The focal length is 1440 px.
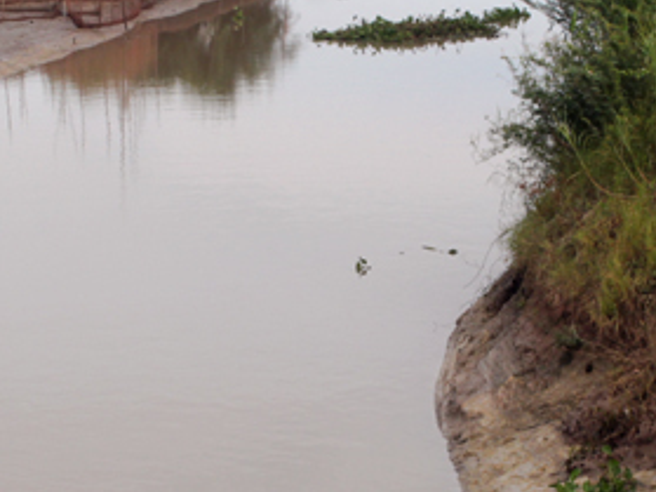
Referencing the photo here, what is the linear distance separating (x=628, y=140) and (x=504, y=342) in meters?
1.42

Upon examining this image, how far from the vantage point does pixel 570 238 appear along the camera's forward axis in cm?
875

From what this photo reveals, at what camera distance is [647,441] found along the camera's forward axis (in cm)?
724

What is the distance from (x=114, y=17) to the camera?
877 inches

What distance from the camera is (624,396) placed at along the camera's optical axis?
7490mm

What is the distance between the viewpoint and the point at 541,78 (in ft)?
34.1

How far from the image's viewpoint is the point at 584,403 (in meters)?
7.79

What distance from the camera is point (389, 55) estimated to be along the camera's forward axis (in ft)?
66.3

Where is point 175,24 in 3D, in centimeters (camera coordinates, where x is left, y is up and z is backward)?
(244, 353, -2280)

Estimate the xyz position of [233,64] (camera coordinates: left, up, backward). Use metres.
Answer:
(1.29, 2.47, -19.59)

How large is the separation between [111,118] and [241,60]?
4.02 meters

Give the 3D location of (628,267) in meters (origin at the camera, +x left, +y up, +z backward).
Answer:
(-1.62, -0.11, -7.99)

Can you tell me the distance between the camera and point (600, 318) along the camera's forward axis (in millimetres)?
7956

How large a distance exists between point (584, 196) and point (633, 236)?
1.17m

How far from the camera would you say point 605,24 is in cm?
970
